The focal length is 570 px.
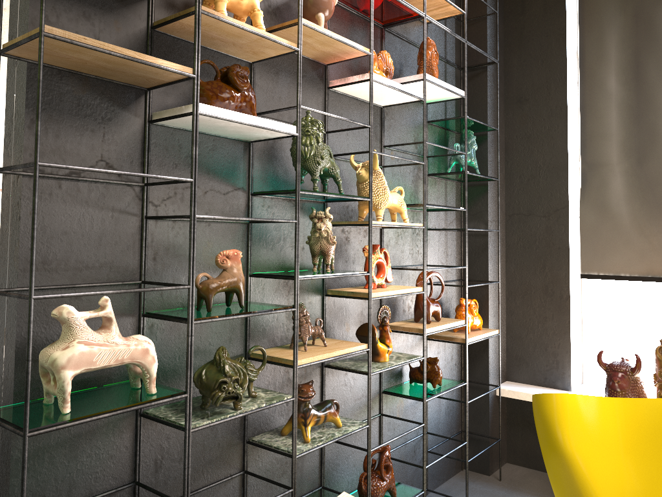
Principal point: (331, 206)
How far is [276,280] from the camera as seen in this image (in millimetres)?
2495

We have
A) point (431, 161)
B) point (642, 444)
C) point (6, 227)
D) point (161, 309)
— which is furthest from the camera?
point (431, 161)

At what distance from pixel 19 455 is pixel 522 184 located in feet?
11.1

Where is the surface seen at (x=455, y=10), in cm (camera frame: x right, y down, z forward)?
(75, -117, 342)

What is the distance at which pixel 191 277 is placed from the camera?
71.1 inches

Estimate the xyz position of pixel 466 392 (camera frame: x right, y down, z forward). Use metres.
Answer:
(0.79, 1.08, 3.32)

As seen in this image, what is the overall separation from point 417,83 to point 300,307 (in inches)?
57.2

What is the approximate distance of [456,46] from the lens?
3949 millimetres

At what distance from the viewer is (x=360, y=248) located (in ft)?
9.83

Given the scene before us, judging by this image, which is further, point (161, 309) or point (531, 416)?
point (531, 416)

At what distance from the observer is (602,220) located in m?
3.67

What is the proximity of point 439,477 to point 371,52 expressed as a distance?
8.70 feet

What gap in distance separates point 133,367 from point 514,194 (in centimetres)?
301

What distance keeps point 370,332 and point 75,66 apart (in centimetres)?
160

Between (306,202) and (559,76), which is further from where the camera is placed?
(559,76)

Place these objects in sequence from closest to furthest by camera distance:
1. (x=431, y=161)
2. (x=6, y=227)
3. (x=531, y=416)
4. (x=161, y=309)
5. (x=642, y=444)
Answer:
(x=6, y=227), (x=161, y=309), (x=642, y=444), (x=431, y=161), (x=531, y=416)

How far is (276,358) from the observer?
2.26 meters

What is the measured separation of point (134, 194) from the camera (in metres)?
1.96

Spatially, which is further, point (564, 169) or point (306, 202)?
point (564, 169)

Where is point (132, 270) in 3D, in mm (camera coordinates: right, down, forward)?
(-675, 215, 1949)

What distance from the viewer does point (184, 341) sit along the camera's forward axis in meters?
2.11

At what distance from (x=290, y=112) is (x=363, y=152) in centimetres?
38

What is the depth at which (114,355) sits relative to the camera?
166 centimetres
